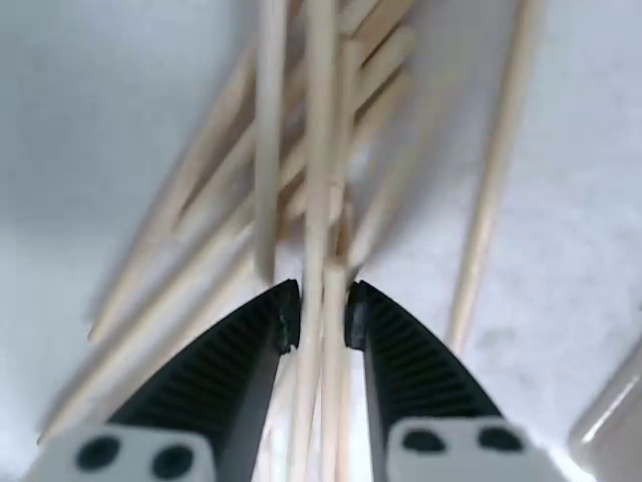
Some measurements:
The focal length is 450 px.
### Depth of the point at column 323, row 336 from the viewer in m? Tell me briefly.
The range from the camera to the point at column 323, row 336 is 0.134m.

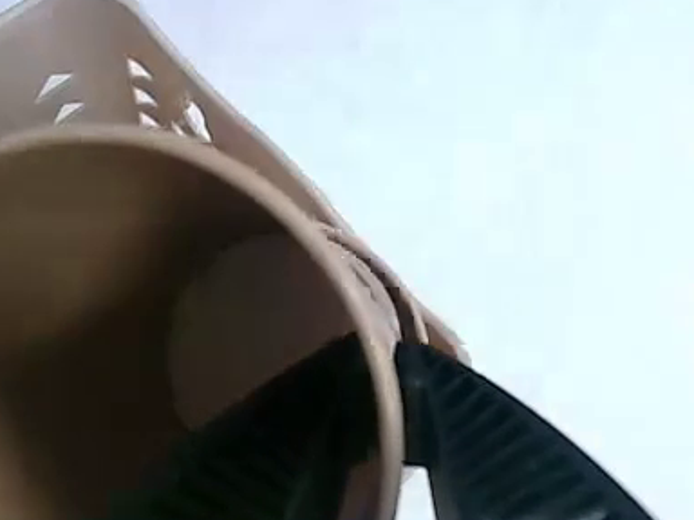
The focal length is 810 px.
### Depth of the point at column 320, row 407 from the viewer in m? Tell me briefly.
The range from the camera to the point at column 320, row 407 is 0.116m.

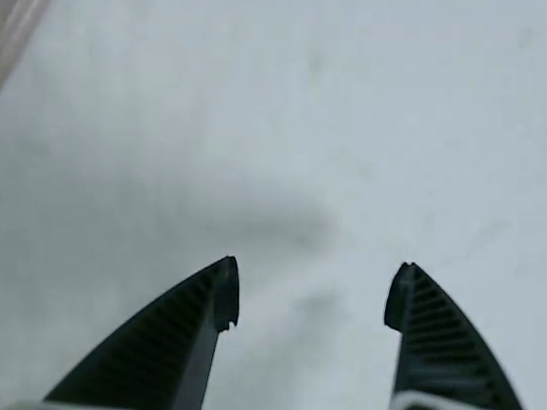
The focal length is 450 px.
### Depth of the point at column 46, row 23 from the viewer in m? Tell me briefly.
The range from the camera to the point at column 46, row 23 is 0.134m.

